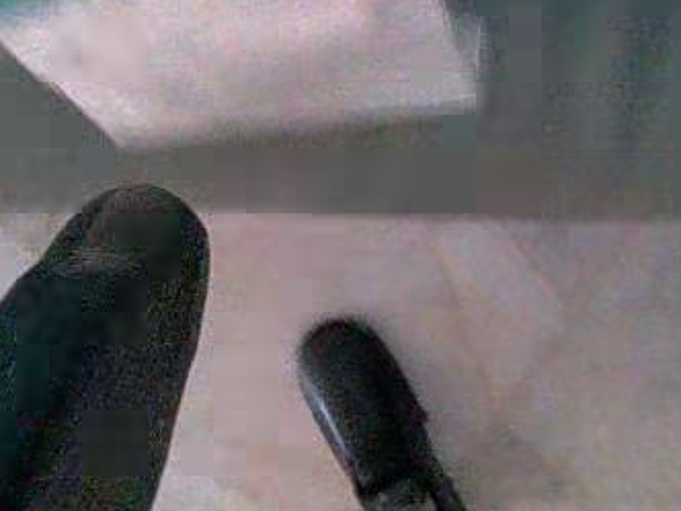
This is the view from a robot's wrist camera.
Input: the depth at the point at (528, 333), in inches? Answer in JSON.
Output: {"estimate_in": 24.4}
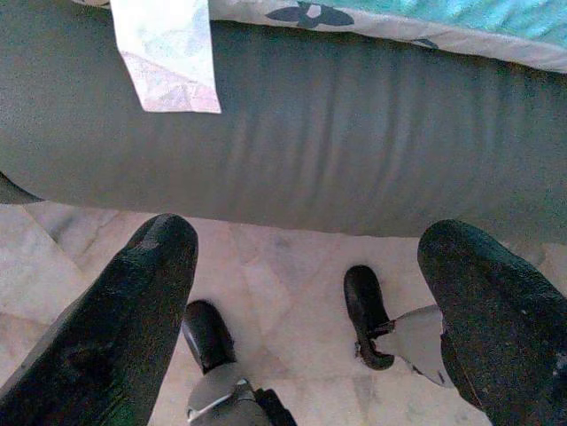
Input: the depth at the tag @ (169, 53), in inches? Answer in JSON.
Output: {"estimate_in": 6.7}
